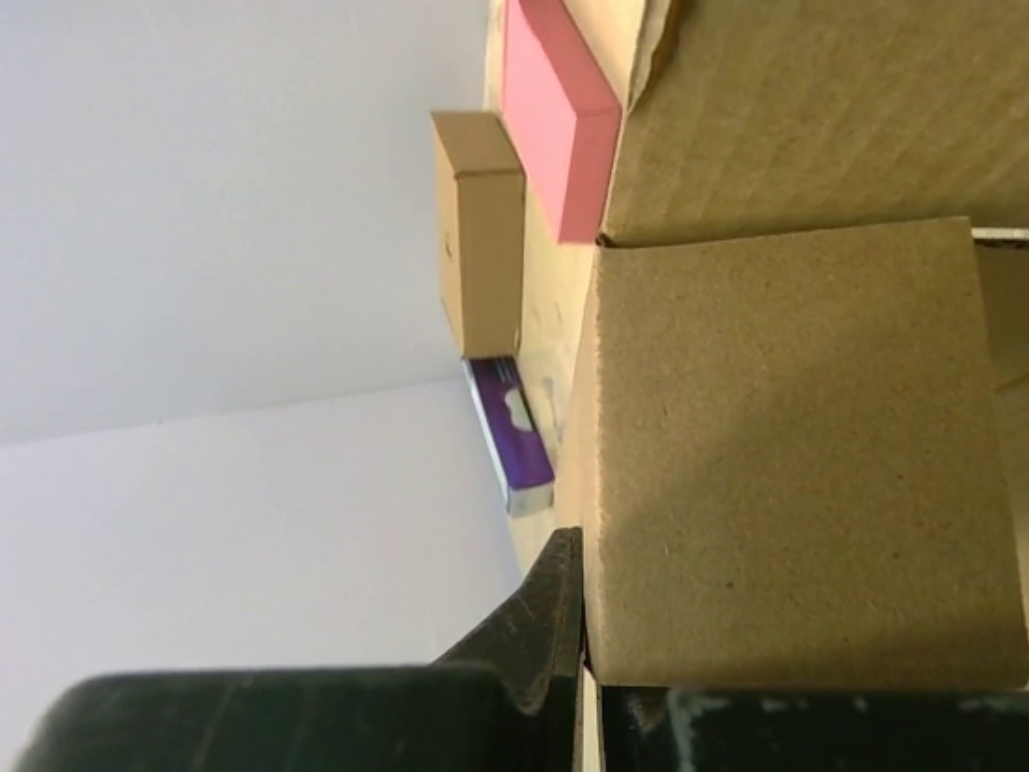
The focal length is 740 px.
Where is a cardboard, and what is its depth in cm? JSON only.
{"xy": [481, 181], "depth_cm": 52.7}
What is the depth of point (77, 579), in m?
0.816
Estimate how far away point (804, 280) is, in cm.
7.5
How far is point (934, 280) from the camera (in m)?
0.075
